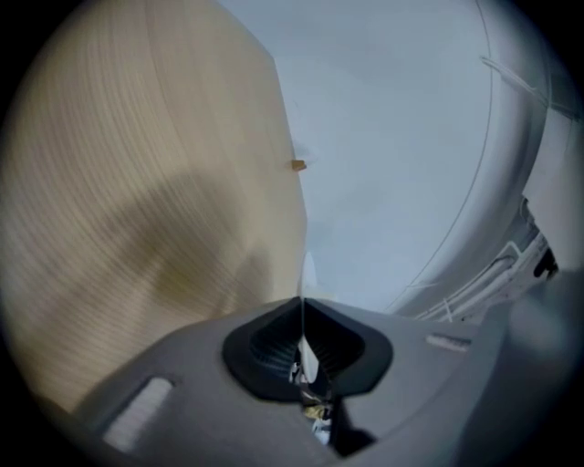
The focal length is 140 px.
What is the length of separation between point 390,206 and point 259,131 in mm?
943

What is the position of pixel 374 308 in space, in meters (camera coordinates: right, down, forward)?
(1.701, 1.634, 2.489)

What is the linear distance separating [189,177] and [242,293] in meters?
0.19

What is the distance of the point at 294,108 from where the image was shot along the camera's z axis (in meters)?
0.52

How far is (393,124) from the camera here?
512 mm

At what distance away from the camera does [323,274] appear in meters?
1.51

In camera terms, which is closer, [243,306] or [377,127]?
[243,306]

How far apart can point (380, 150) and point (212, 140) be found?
81.2 centimetres

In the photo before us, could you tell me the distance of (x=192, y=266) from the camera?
0.425 ft

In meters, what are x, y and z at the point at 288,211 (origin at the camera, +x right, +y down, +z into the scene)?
(-0.024, -0.083, 0.526)

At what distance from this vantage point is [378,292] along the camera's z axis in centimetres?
186.2

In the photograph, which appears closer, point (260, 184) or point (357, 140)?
point (260, 184)

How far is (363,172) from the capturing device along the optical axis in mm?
716

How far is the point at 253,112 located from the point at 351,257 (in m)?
1.31

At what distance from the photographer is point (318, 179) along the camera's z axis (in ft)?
2.52

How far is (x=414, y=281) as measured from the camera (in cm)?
160.9

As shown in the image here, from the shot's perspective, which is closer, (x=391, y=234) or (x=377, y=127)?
(x=377, y=127)

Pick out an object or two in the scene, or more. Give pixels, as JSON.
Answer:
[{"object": "plate", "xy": [309, 275]}]
